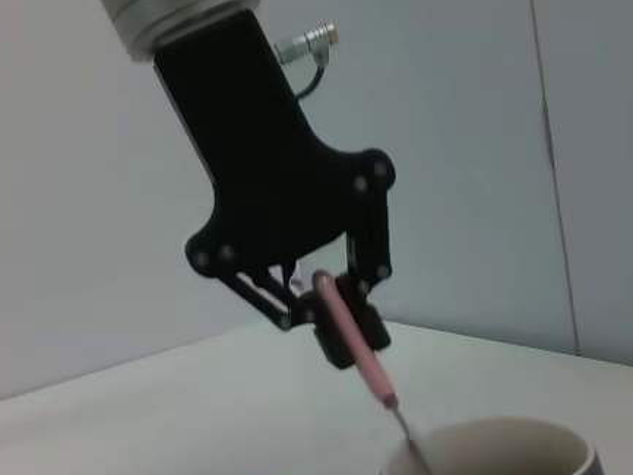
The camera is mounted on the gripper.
Operator: What's the range from the camera to point (105, 380)?
Robot: Point (105, 380) sits about 35.3 in away.
Operator: What's the extra depth of point (38, 165) beyond point (336, 469)?
Robot: Estimated 13.4 in.
Operator: Check whether the distance from the camera to point (491, 338) is below 59 in. Return a boolean.
Robot: True
Operator: Camera-to-point (373, 13) range?
Robot: It's about 33.5 in away.
Operator: Estimate the distance between the camera and point (354, 196).
Robot: Maybe 13.3 in.
